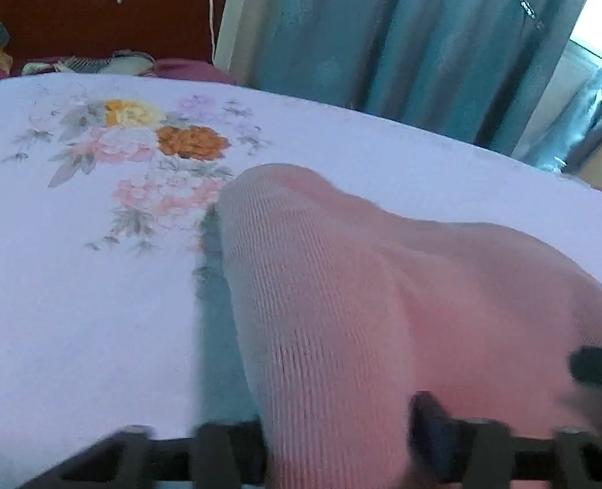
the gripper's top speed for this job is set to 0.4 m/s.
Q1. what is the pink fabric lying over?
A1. a white sheet with printed flowers

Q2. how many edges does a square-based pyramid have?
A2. eight edges

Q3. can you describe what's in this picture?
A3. a bunched-up piece of pink ribbed fabric is held up by a dark gripper over a white floral sheet, with blue-green curtain-like fabric behind it.

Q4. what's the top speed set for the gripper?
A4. 0.4 m/s

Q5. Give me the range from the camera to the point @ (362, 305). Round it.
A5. It's roughly 0.14 metres from the lens.

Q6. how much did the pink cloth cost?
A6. can't tell its price from the photo.

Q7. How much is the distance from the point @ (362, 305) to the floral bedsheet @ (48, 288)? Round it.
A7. My estimate is 0.15 metres.

